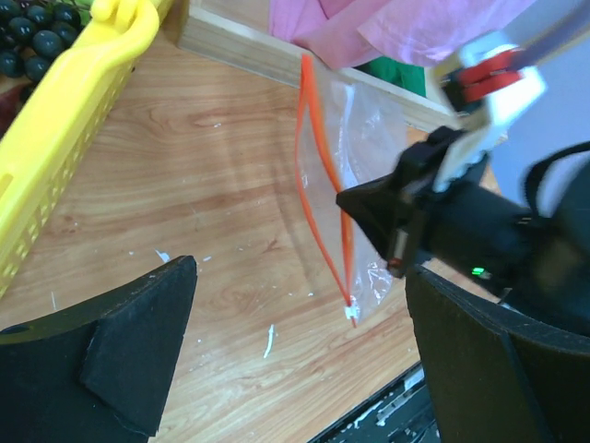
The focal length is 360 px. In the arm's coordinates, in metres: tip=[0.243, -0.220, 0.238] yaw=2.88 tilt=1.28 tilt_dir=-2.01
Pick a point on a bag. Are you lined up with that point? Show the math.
Bag: at (351, 126)
Spot straight below the gripper: (177, 315)
Error right in the picture: about 0.183 m
Error up in the picture: about 0.257 m
Picture right, in the arm's axes = (cos(yaw), sin(yaw)) = (cos(2.88), sin(2.88)) = (-0.966, 0.259)
Picture up, in the arm's axes = (-sin(yaw), cos(yaw)) = (-0.259, -0.966)
Move = error right * picture right + error up * picture up = 0.183 * (-0.966, 0.259) + 0.257 * (-0.259, -0.966) = (-0.243, -0.201) m
New position = tip + move = (0.243, -0.220) + (-0.243, -0.201) = (0.000, -0.421) m
Length of the move = sqrt((-0.243)^2 + (-0.201)^2) = 0.315 m
Lined up (within 0.02 m)? 0.315 >= 0.02, so no
